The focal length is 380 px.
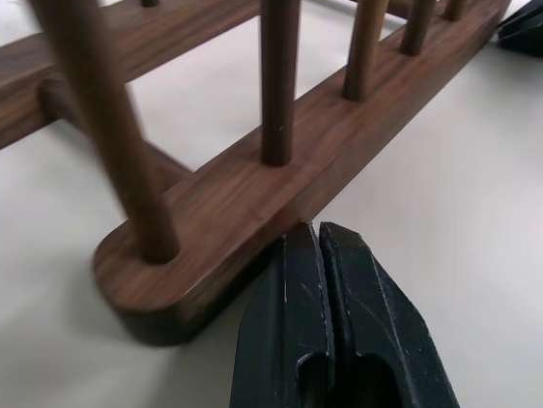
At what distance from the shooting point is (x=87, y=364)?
83 millimetres

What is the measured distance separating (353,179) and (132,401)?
0.279ft

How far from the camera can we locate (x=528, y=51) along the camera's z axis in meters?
0.19

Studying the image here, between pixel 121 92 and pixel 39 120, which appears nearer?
pixel 121 92

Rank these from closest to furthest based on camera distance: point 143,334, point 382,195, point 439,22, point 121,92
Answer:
point 121,92 < point 143,334 < point 382,195 < point 439,22

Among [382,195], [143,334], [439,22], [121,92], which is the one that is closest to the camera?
[121,92]

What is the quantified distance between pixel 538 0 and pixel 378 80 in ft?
0.42

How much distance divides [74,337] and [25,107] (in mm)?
92

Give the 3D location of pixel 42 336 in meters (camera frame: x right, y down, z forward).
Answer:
(-0.052, 0.030, 0.087)

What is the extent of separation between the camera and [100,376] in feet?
0.27

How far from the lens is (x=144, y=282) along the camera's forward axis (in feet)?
0.26

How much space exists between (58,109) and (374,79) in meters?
0.11

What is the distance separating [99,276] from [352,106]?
8.6cm

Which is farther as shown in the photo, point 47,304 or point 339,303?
point 47,304

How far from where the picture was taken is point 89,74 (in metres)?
0.06

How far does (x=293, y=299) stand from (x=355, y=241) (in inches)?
0.83

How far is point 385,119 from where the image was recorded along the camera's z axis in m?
0.12

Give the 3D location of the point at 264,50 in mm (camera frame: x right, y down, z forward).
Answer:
(-1, -32, 78)

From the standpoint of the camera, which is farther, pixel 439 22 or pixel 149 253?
pixel 439 22

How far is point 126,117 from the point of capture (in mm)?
63

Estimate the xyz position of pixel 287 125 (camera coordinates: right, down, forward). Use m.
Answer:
(0.004, -0.019, 0.092)

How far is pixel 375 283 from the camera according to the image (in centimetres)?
6.8

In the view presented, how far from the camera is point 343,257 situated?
2.87 inches
